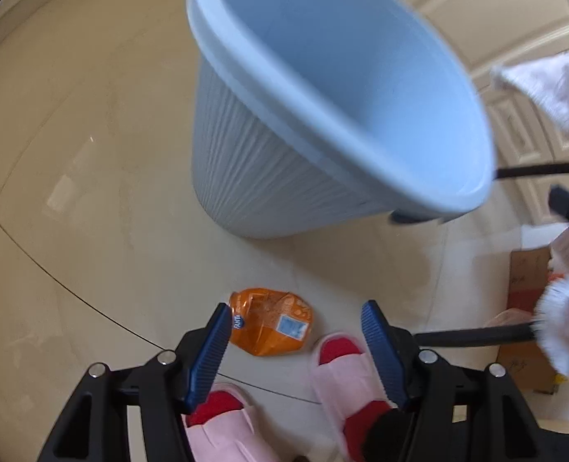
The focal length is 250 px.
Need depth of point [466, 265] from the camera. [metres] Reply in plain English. Looking through the camera, point [466, 265] is about 0.523 metres away.
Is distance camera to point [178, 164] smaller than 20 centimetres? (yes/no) no
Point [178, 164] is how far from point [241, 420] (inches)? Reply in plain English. The 3D distance between point [241, 420] and point [178, 164] comes to 12.9 inches.
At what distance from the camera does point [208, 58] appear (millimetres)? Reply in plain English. Looking through the camera, point [208, 58] is about 72 millimetres away.
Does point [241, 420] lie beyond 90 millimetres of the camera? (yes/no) yes
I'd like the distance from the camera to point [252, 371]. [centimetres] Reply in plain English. Measured from the camera, point [252, 371] is 29.3 centimetres away.
